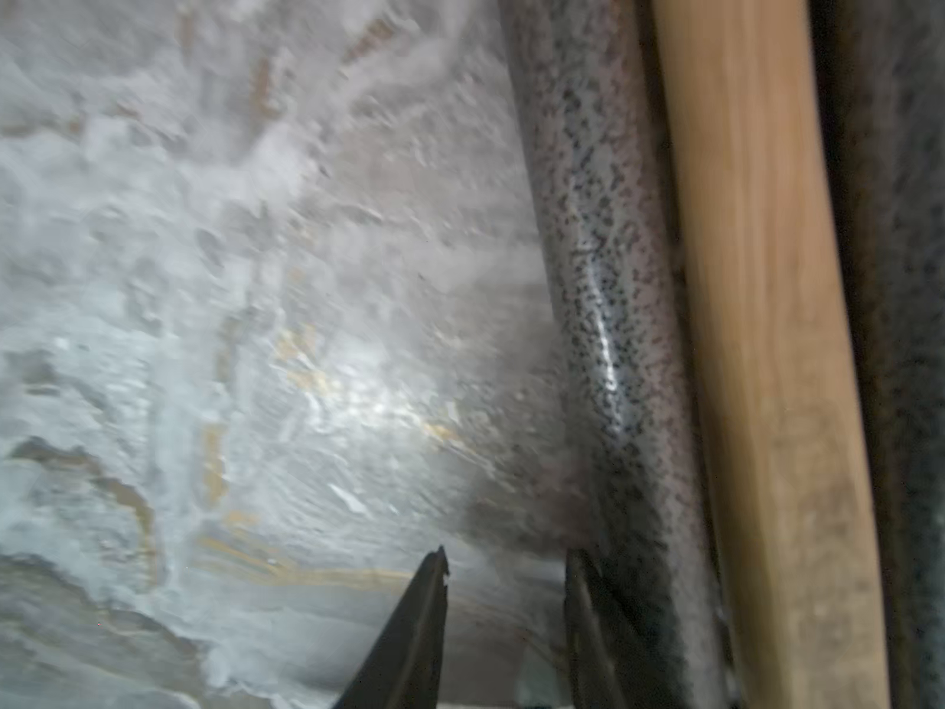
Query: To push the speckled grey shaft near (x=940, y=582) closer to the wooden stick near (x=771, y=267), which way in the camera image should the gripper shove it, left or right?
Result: Left
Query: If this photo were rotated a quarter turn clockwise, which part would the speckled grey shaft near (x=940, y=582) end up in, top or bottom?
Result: Bottom
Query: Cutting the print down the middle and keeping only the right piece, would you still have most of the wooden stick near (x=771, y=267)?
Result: Yes
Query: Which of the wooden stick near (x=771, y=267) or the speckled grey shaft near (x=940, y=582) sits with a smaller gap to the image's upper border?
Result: The wooden stick
